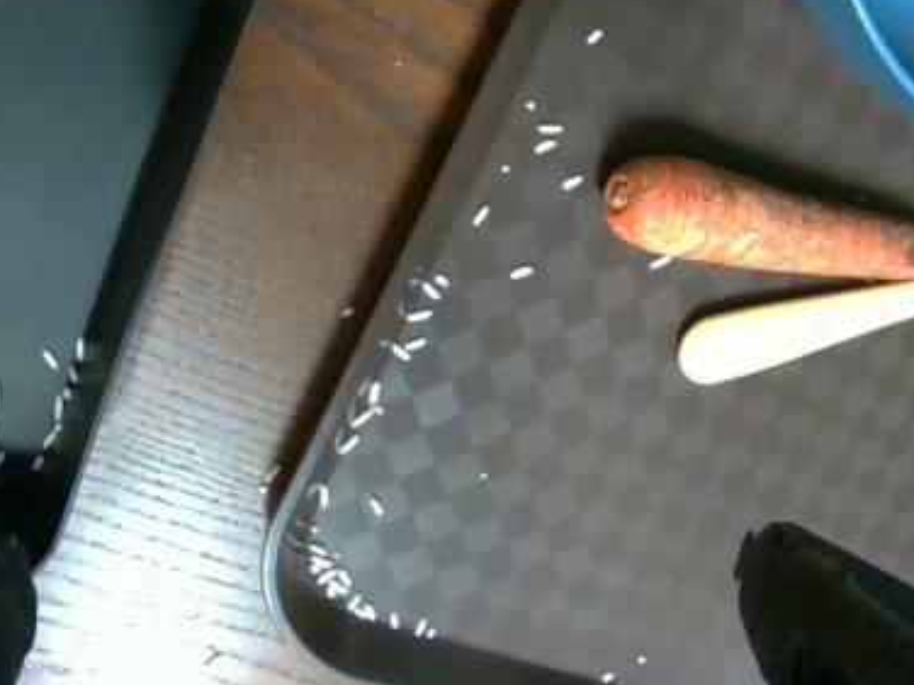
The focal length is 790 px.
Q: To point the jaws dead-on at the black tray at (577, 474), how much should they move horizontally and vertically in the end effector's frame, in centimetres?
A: 6.3 centimetres to the right, 9.1 centimetres down
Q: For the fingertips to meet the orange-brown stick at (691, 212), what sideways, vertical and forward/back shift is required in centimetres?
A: 8.1 centimetres to the right, 0.1 centimetres up, 12.1 centimetres forward
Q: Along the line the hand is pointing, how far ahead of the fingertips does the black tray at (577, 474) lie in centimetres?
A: 12.9 centimetres
